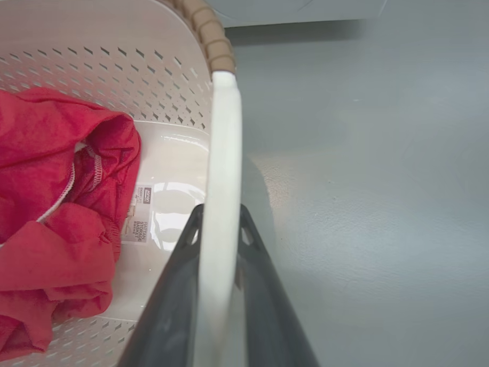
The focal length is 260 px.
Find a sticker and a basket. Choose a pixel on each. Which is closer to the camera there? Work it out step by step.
Sticker: at (135, 228), depth ≈ 23.8 cm
Basket: at (128, 50), depth ≈ 17.7 cm
Compare the depths: 17.7 < 23.8
Answer: basket
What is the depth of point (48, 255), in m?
0.163
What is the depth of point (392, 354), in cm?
20.4
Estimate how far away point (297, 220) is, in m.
0.231
